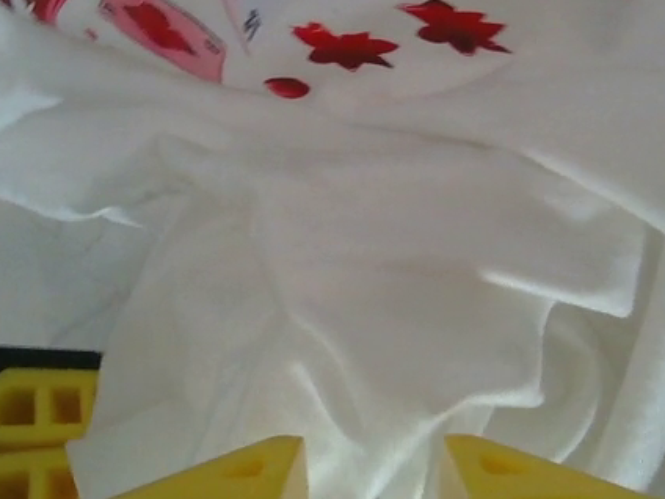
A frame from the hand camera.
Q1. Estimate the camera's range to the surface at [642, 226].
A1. 5.2 in

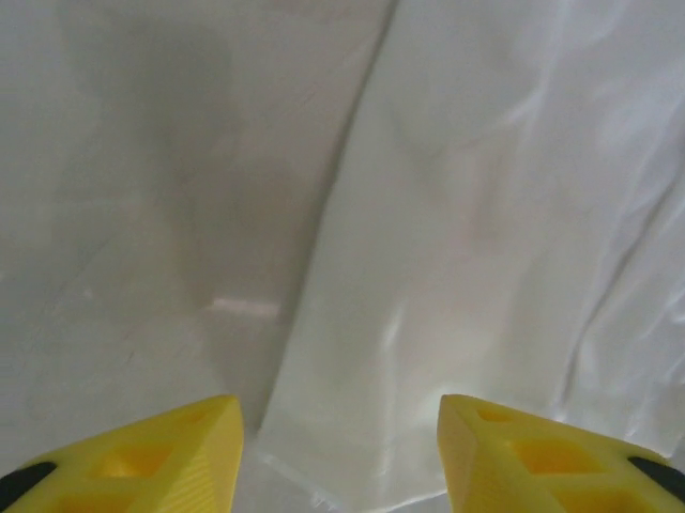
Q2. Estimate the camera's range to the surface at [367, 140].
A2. 4.5 in

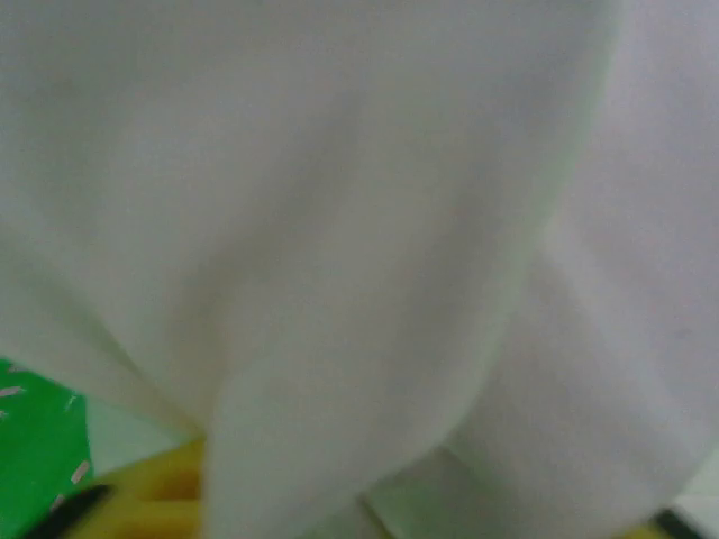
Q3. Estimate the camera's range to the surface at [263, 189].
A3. 5.1 in

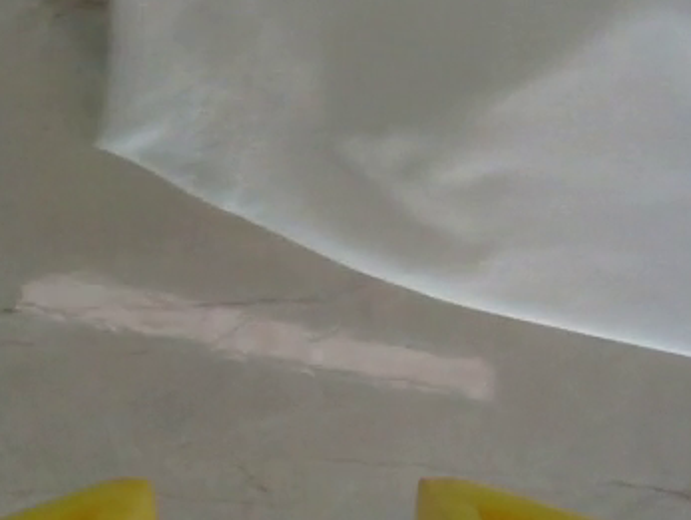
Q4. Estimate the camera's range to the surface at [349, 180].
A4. 5.0 in

